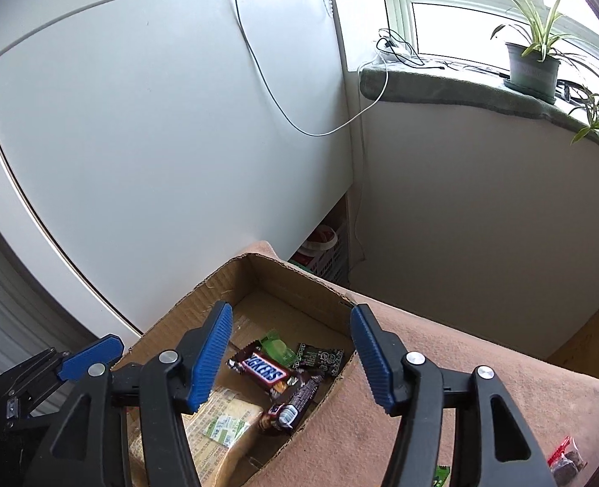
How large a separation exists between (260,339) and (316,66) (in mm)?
482

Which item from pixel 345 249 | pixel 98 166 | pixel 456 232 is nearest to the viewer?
pixel 98 166

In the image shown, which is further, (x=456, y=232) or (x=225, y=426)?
(x=456, y=232)

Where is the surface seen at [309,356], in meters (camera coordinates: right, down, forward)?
(0.010, 0.109, 0.231)

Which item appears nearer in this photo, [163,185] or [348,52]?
[163,185]

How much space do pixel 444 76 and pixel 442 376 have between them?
561 millimetres

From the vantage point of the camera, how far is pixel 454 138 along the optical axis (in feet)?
1.47

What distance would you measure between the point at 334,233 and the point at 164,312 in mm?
525

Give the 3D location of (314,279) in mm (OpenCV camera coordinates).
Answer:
(14, 34, 239)

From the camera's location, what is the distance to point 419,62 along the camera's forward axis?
595 mm

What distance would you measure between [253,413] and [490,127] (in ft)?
2.00

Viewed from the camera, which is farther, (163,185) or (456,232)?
(456,232)

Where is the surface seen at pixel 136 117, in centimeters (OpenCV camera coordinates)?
(-16.7, -13.1, 20.1)

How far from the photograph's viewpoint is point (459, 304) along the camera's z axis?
0.71m

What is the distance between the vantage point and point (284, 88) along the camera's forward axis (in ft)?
1.21

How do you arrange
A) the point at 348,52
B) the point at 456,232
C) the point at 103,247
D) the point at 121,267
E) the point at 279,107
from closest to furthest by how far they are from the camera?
1. the point at 103,247
2. the point at 121,267
3. the point at 279,107
4. the point at 348,52
5. the point at 456,232

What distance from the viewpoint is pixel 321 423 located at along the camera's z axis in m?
0.19

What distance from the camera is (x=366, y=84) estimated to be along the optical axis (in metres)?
0.48

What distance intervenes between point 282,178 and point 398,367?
0.40 m

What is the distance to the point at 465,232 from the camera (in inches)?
22.21

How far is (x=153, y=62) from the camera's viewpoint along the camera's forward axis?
188 millimetres

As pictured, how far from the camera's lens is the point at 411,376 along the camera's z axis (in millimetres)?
71

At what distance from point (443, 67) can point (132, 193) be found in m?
0.80
